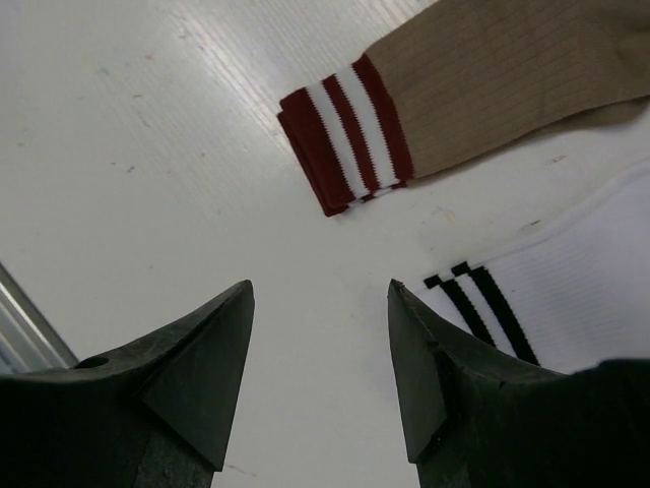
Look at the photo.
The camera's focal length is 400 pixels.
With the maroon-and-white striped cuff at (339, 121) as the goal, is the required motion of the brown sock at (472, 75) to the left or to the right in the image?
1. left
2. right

1.

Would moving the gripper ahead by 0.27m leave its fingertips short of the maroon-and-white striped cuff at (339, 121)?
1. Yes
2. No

2.

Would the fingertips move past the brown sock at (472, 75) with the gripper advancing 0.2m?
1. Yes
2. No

1.

